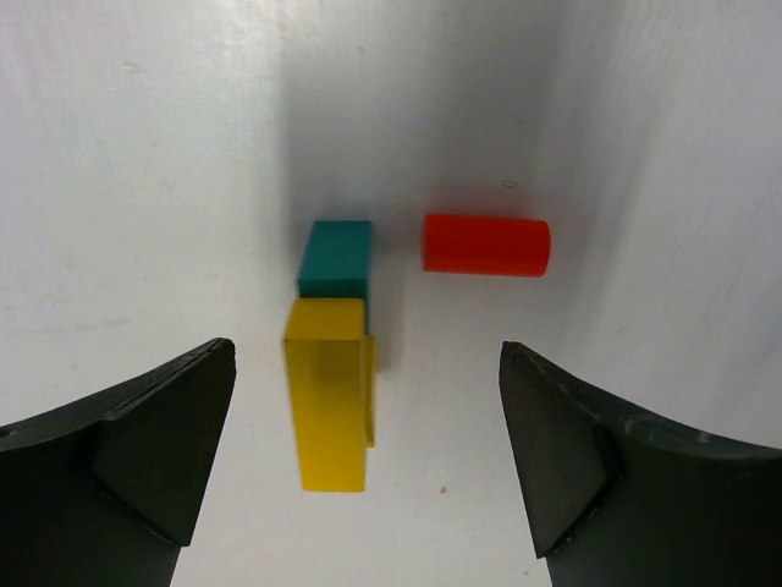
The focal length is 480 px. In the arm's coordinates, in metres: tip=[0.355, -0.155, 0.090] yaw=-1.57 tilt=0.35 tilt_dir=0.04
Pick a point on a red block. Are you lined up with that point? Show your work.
Red block: pixel (479, 245)
Spot straight below the gripper: (364, 347)
Error right in the picture ≈ 0.043 m
Error up in the picture ≈ 0.011 m
Picture right, in the arm's axes = (cos(yaw), sin(yaw)) = (cos(-1.57), sin(-1.57)) = (0.001, -1.000)
Picture up, in the arm's axes = (-sin(yaw), cos(yaw)) = (1.000, 0.001)
Move = error right × picture right + error up × picture up = 0.043 × (0.001, -1.000) + 0.011 × (1.000, 0.001) = (0.011, -0.043) m
New position = tip + move = (0.355, -0.155) + (0.011, -0.043) = (0.366, -0.198) m
Distance to move = √(0.011² + (-0.043)²) = 0.044 m
Lined up (within 0.02 m)? 0.044 ≥ 0.02, so no
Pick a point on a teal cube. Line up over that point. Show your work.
Teal cube: pixel (335, 269)
Spot straight below the gripper: (364, 347)
Error right in the picture ≈ -0.012 m
Error up in the picture ≈ 0.012 m
Picture right, in the arm's axes = (cos(yaw), sin(yaw)) = (cos(-1.57), sin(-1.57)) = (0.001, -1.000)
Picture up, in the arm's axes = (-sin(yaw), cos(yaw)) = (1.000, 0.001)
Move = error right × picture right + error up × picture up = -0.012 × (0.001, -1.000) + 0.012 × (1.000, 0.001) = (0.012, 0.012) m
New position = tip + move = (0.355, -0.155) + (0.012, 0.012) = (0.367, -0.143) m
Distance to move = √(0.012² + 0.012²) = 0.017 m
Lined up before moving (within 0.02 m)? 0.017 < 0.02, so yes
